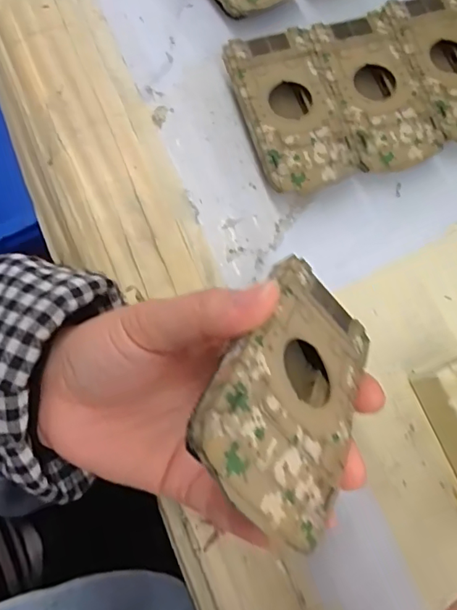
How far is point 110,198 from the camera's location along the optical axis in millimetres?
259

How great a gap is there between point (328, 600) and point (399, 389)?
9.7 cm

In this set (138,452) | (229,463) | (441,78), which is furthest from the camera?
(441,78)

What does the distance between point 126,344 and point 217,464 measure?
6.9 centimetres

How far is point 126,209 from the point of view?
0.259m

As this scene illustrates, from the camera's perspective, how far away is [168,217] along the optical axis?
0.263 metres

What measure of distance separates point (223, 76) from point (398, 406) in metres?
0.209

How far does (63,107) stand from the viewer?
27.5 cm

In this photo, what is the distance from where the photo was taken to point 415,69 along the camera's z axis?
0.878 feet

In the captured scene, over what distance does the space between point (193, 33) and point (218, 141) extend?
7.8 centimetres

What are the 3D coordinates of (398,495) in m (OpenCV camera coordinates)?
(0.079, 0.087, 0.241)

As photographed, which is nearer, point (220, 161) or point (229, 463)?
point (229, 463)

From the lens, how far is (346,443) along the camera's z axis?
0.562 feet

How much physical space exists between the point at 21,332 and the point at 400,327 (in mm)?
179

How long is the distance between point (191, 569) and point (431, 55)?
0.296 metres

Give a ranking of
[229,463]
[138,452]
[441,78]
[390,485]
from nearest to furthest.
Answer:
1. [229,463]
2. [138,452]
3. [390,485]
4. [441,78]

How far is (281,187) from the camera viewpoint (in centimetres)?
25.6

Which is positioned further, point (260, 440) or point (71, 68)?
point (71, 68)

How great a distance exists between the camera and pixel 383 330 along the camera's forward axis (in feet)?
0.840

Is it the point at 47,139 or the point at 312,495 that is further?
the point at 47,139

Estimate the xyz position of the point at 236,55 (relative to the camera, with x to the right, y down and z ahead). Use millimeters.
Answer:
(4, -139, 263)

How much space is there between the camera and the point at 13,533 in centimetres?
30.2

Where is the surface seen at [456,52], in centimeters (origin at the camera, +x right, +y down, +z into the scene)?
(13.6, -15.0, 27.6)
